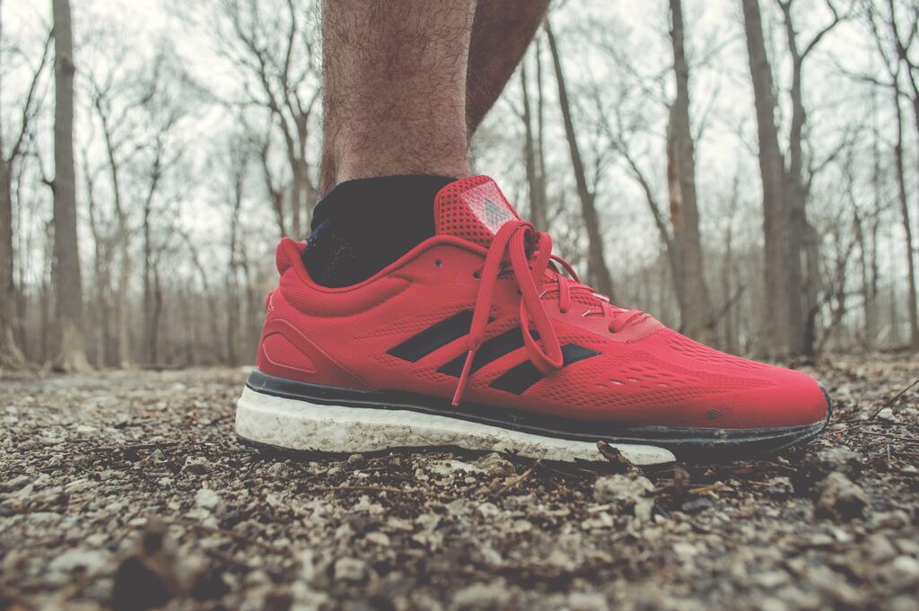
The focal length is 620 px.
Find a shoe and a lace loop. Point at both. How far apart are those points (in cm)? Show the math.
Shoe: pixel (503, 360), depth ≈ 30.6 cm
Lace loop: pixel (531, 296), depth ≈ 30.4 cm
Offset in the image plane ≈ 3.5 cm
Depth offset = 30.6 - 30.4 = 0.2 cm
Straight-line distance = √(offset in the image plane² + depth offset²) = √(3.5² + 0.2²) = 3.5 cm
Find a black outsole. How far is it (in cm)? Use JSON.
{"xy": [563, 429], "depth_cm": 29.9}
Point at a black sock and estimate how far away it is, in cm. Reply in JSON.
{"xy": [370, 227], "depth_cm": 33.0}
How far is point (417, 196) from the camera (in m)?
0.33
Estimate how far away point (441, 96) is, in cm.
32.9
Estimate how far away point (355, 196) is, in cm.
33.1
